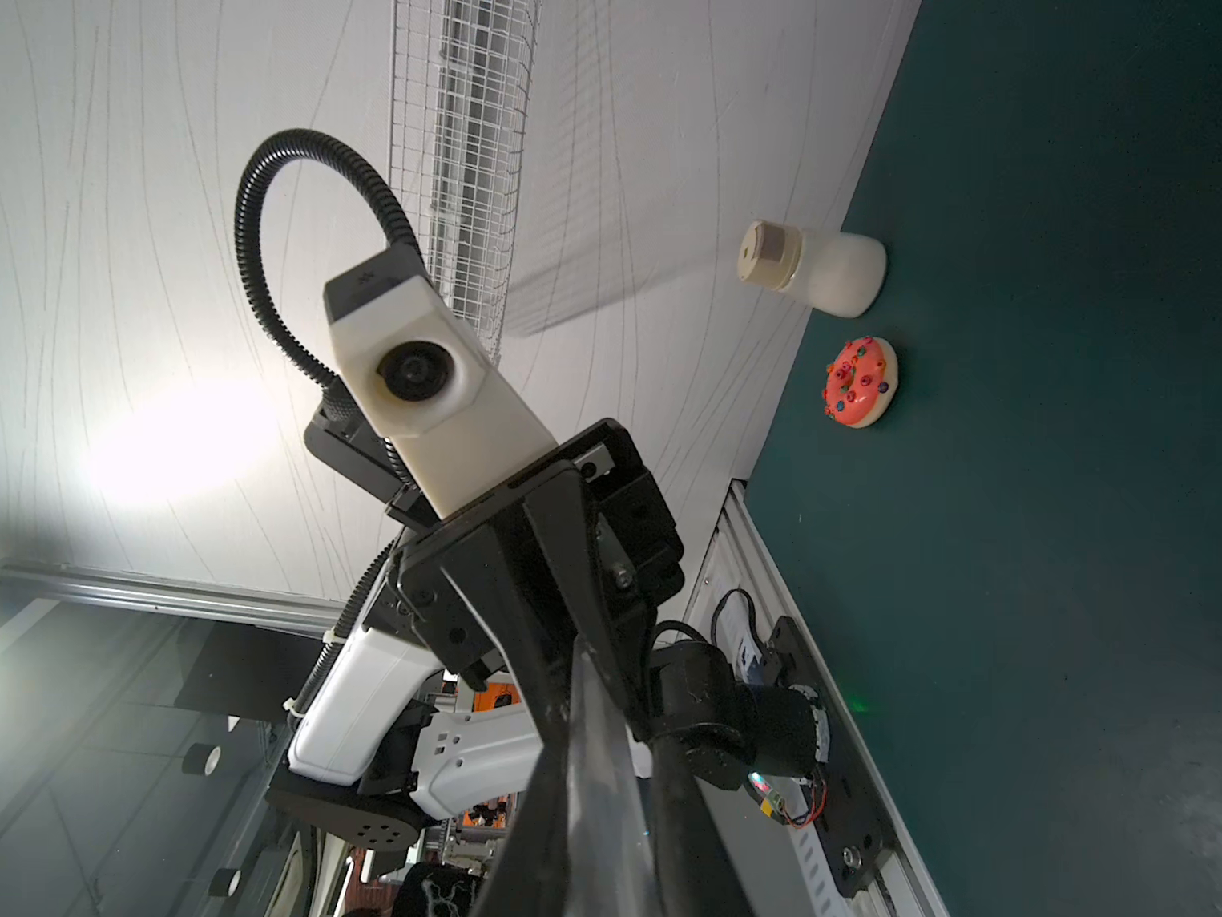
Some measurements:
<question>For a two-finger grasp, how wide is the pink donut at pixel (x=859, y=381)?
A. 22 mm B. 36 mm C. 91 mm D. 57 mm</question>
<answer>D</answer>
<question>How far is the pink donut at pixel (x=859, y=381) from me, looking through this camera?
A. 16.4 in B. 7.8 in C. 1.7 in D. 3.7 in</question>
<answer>A</answer>
